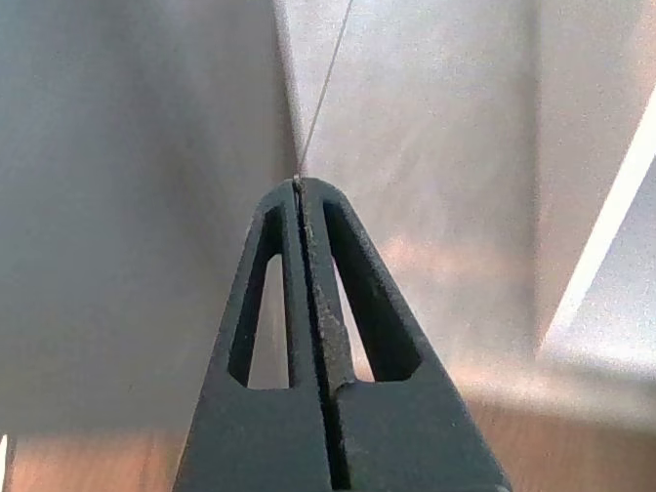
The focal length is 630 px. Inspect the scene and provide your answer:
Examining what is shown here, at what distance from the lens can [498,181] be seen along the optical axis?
3.290ft

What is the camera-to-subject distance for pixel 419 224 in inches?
38.62

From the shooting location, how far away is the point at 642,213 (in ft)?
2.699

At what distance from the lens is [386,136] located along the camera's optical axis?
103.2cm

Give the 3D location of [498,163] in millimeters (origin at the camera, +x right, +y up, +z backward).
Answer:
(260, 130, -1012)

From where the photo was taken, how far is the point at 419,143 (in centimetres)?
102.7

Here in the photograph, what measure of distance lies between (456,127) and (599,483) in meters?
0.542

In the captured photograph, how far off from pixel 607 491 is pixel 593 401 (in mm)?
104

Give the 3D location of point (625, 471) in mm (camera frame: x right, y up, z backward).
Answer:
(330, -253, -761)

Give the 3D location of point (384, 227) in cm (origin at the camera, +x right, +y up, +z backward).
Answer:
(8.2, 2.9, -97.3)

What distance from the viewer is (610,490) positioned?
2.457 ft

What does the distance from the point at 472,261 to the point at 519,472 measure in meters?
0.297

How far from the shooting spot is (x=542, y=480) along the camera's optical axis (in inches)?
29.73

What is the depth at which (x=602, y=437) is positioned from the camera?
2.569 ft

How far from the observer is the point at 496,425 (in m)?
0.794
